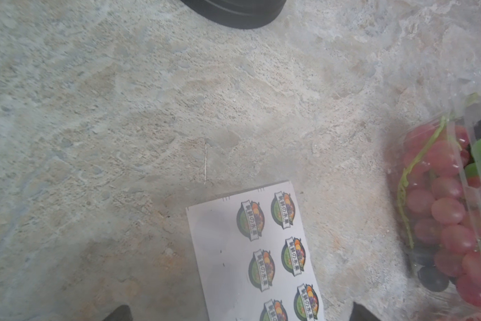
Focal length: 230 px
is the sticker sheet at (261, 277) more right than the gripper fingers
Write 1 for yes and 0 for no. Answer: 1
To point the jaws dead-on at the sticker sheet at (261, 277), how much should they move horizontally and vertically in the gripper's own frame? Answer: The gripper should go 0.011 m right and 0.025 m down.
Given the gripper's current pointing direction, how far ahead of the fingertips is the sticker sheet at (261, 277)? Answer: About 0.038 m, forward only.
